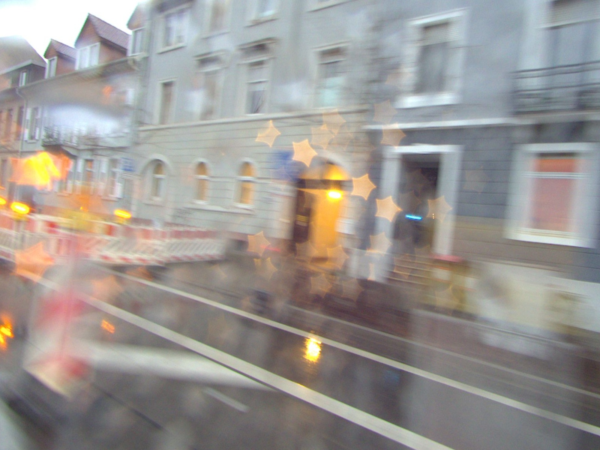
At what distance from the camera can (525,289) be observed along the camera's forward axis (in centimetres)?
569

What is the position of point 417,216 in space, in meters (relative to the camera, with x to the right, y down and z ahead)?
(3.83, -0.28, 11.82)

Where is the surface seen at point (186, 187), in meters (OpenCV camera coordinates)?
(-4.99, -1.60, 16.70)

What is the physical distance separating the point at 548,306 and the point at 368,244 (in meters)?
6.04

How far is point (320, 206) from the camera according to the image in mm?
15851

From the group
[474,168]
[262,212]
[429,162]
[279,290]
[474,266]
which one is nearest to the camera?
[279,290]

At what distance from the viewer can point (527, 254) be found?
8.78 meters

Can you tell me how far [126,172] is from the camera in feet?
40.0

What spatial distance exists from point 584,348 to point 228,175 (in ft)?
41.5

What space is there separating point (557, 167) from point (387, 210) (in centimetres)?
441

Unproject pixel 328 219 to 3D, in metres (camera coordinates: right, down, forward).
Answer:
(1.29, -0.21, 16.41)

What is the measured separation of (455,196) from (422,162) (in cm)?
216

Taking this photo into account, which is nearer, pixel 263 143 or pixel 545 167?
pixel 545 167

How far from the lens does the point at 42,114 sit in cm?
2622

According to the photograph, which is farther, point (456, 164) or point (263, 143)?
point (263, 143)

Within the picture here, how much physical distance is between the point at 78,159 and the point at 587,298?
982 inches

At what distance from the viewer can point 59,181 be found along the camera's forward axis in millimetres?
23910

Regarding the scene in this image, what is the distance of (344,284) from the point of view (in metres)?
7.39

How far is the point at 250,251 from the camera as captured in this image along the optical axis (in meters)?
14.1

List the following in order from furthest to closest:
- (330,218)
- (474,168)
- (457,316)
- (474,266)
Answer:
(330,218) > (474,168) > (474,266) > (457,316)

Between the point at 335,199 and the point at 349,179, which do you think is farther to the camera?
the point at 335,199

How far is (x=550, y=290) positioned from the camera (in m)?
5.51

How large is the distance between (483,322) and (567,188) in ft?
16.1
